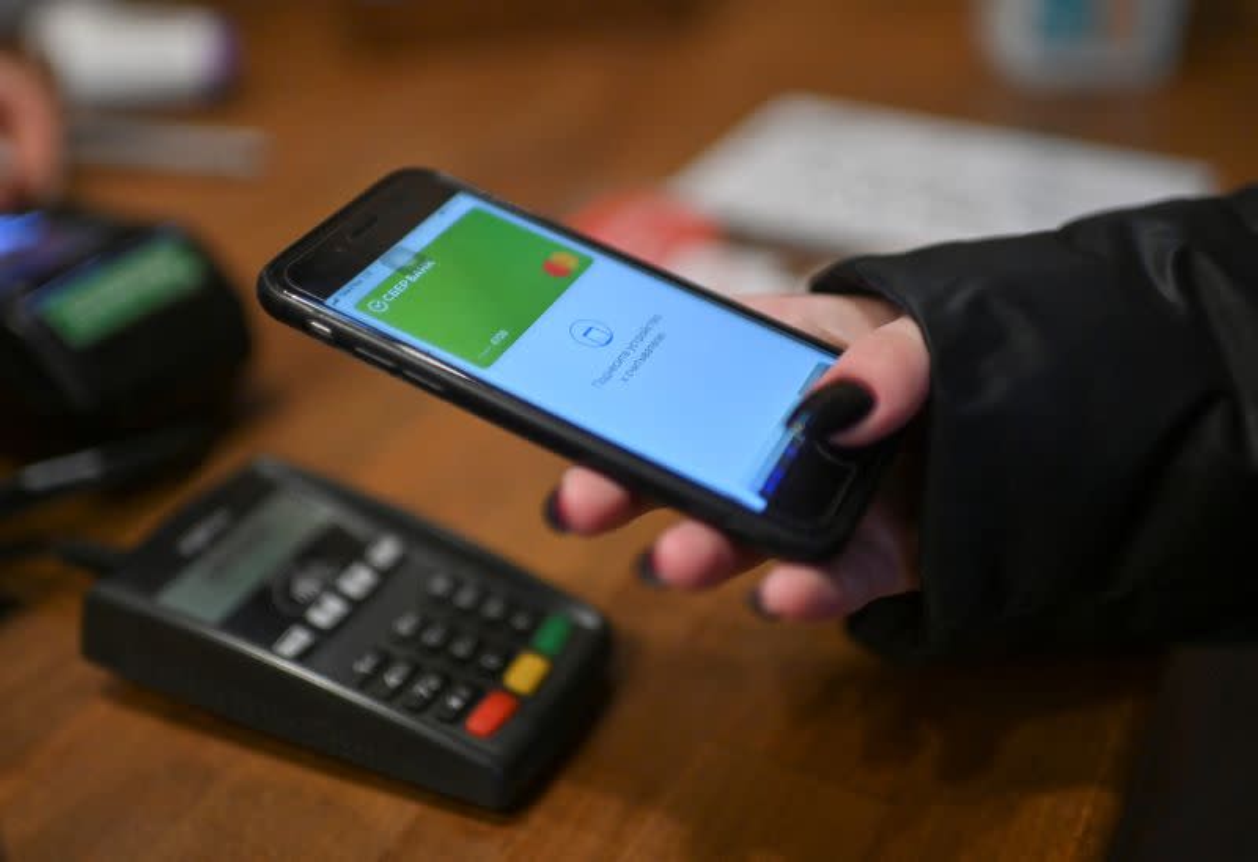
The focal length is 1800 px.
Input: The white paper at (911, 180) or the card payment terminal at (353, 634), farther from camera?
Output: the white paper
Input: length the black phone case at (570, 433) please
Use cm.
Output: 13.7 cm
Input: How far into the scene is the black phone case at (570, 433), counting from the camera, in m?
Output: 0.388 m
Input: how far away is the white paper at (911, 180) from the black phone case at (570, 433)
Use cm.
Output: 27.2 cm
